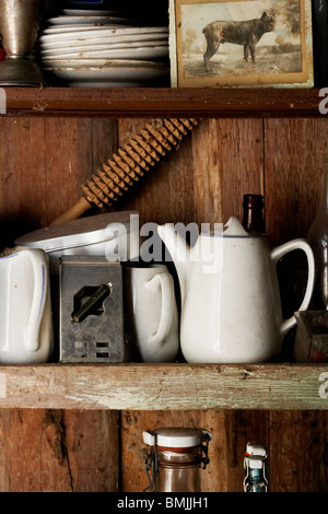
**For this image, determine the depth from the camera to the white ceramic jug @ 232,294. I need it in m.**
1.57

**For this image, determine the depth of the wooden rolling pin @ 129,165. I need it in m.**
1.76

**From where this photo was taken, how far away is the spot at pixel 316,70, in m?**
1.70

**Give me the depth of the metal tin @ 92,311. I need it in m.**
1.58

